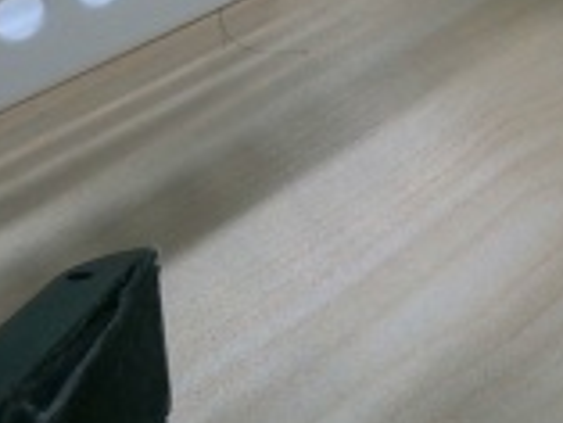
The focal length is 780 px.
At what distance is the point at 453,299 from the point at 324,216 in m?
0.028

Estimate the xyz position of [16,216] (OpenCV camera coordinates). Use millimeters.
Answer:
(-45, 1, 142)

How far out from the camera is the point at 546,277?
5.43 inches

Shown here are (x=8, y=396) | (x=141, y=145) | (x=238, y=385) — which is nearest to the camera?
(x=8, y=396)

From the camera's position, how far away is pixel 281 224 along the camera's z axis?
0.142 meters

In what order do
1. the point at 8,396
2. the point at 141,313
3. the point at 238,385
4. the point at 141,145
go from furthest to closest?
the point at 141,145 > the point at 238,385 > the point at 141,313 > the point at 8,396

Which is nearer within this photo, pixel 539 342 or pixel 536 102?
pixel 539 342

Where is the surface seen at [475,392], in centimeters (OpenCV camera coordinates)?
(3.2, 3.0, 12.6)

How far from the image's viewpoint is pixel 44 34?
14.2 centimetres

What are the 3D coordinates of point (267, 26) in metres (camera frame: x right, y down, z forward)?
(-0.002, -0.039, 0.167)

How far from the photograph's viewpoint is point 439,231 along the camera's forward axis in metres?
0.142

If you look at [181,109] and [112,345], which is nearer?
[112,345]

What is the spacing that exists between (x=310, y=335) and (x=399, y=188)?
0.114 feet

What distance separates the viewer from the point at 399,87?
0.526 feet

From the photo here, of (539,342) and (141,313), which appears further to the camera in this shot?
(539,342)

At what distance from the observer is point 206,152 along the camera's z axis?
150mm

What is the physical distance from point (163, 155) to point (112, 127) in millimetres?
11

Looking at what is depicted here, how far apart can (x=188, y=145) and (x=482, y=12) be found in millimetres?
74

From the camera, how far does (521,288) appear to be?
0.137m

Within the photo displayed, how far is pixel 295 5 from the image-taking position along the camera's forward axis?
0.171 m

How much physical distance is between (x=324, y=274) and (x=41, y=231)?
0.049 m

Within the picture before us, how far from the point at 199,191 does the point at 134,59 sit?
0.111 ft

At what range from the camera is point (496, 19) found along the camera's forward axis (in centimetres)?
17.2
